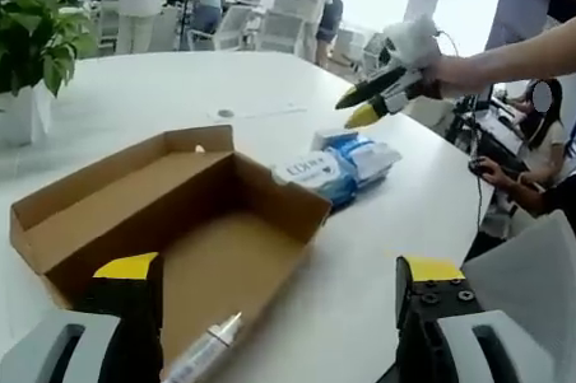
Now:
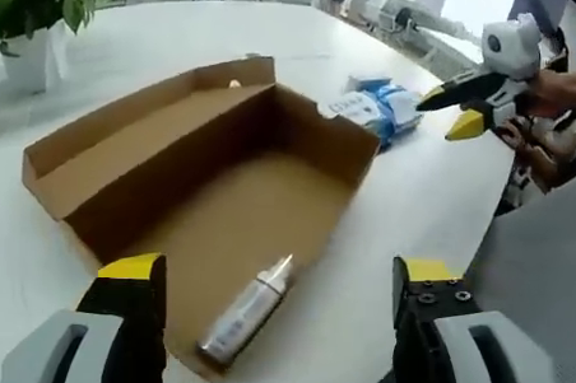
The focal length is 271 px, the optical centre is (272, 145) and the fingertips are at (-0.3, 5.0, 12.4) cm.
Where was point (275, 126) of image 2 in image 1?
[237, 190]
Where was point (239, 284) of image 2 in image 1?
[193, 334]
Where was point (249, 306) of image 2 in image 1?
[199, 354]
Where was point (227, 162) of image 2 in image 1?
[199, 219]
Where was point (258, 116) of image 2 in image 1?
[220, 181]
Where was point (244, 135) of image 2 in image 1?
[209, 197]
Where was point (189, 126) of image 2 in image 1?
[158, 192]
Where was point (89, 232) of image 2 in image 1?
[67, 285]
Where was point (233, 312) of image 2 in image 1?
[186, 358]
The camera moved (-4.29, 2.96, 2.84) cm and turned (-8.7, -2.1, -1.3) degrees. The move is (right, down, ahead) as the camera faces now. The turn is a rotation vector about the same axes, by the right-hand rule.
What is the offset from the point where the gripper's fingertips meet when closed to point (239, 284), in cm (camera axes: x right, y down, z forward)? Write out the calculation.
Same point in image 1: (193, 334)
Lens distortion: too large to triangulate
Depth ≈ 22.5 cm
Right of the camera ≈ -3.1 cm
Down from the camera ≈ 12.8 cm
Offset = (right, down, depth) - fingertips = (-3.1, 12.8, 22.5) - (-0.3, 5.0, 12.4) = (-2.8, 7.8, 10.1) cm
Is that point where the fingertips would close? no
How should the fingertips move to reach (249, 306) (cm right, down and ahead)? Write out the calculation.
Same point in image 1: (199, 354)
Lens distortion: too large to triangulate
Depth ≈ 18.9 cm
Right of the camera ≈ -1.9 cm
Down from the camera ≈ 12.8 cm
Offset = (right, down, depth) - fingertips = (-1.9, 12.8, 18.9) - (-0.3, 5.0, 12.4) = (-1.6, 7.8, 6.5) cm
Is that point where the fingertips would close? no
